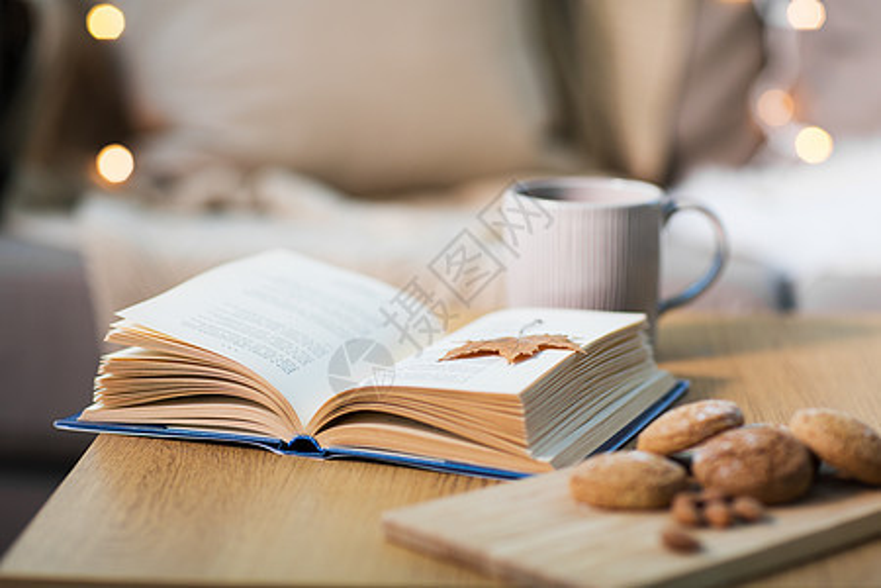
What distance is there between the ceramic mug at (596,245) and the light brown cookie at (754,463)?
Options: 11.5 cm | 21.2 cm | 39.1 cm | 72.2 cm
21.2 cm

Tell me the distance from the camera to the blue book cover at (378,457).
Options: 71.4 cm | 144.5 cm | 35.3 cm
71.4 cm

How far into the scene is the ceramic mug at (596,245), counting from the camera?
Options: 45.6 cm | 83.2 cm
83.2 cm

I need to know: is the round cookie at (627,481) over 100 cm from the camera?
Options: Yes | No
No

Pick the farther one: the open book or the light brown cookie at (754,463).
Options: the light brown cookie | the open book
the open book

